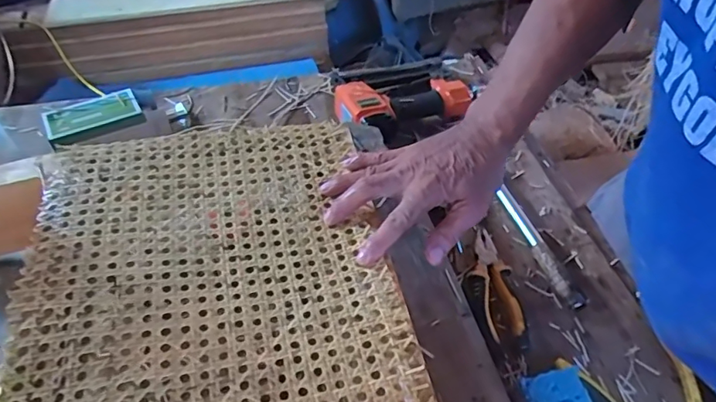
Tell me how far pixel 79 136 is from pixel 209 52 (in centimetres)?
127.8

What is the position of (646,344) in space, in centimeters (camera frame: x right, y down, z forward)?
(31.0, 15.4, 54.3)

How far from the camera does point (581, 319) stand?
22.09 inches

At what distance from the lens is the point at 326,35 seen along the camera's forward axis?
7.009 feet

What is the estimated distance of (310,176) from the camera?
0.532 m

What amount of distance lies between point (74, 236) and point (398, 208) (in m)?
0.284

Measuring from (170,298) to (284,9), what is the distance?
1739 mm

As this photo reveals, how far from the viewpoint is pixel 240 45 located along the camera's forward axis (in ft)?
6.163

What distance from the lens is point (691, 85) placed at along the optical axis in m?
0.246

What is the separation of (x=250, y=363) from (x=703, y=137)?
1.079 ft

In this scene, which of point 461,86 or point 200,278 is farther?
point 461,86

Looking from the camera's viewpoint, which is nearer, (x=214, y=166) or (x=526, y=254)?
(x=214, y=166)

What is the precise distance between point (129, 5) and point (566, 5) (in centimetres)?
158.5

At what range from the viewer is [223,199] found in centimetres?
49.7

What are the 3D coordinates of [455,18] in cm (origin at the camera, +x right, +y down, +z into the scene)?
(50.8, -94.5, 262.2)

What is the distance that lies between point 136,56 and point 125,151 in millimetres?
1394

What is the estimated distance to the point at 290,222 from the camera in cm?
49.3

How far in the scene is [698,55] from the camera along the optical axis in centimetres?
24.3

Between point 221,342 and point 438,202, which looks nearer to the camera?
point 221,342

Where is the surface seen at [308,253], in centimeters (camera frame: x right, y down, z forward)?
(-4.7, 5.0, 47.3)

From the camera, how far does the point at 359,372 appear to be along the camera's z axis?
1.281 ft

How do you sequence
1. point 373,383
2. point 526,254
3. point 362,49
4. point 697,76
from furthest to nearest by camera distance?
point 362,49, point 526,254, point 373,383, point 697,76

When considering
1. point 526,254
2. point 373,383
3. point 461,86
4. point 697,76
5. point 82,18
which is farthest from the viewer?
point 82,18
